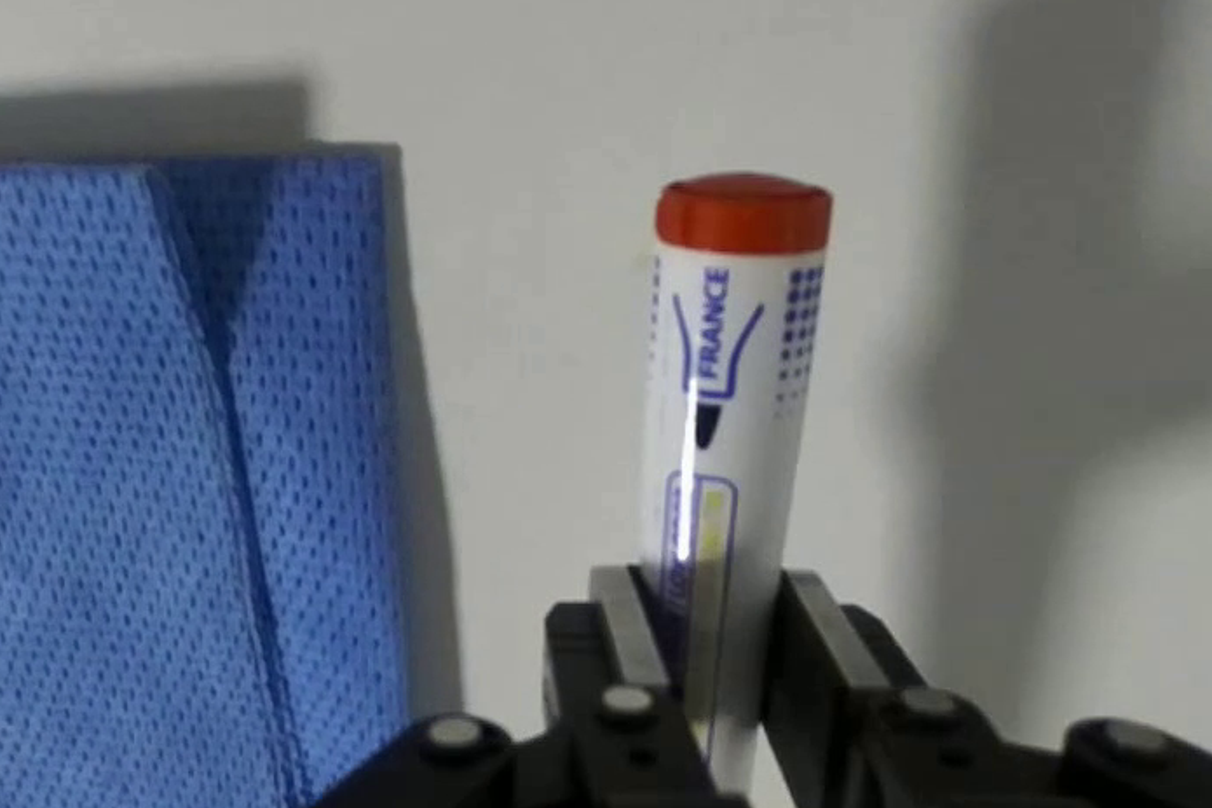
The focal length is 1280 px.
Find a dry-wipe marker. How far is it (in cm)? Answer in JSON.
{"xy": [742, 224], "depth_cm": 13.4}
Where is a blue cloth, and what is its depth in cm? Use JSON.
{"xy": [28, 369], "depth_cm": 21.3}
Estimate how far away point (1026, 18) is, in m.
0.174
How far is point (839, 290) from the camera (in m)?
0.194
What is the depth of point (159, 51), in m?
0.197
